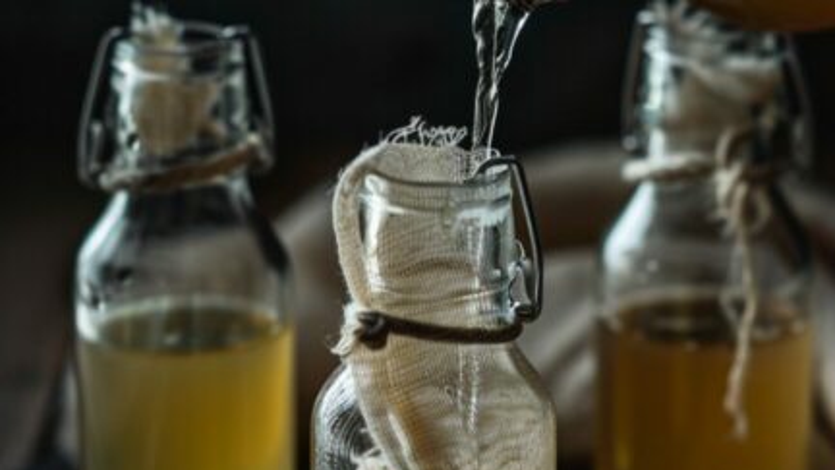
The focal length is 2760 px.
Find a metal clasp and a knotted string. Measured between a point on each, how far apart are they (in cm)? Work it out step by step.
Metal clasp: at (101, 91), depth ≈ 86.1 cm
Knotted string: at (735, 225), depth ≈ 89.4 cm
Difference across the image ≈ 20.5 cm
Depth difference = 89.4 − 86.1 = 3.3 cm
Total distance = √(difference across the image² + depth difference²) = √(20.5² + 3.3²) = 20.8 cm
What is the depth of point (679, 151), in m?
0.904
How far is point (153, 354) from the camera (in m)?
0.848
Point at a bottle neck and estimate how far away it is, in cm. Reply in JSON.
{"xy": [439, 252], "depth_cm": 71.8}
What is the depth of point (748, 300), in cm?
89.4
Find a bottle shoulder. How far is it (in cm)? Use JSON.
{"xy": [482, 378], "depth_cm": 74.0}
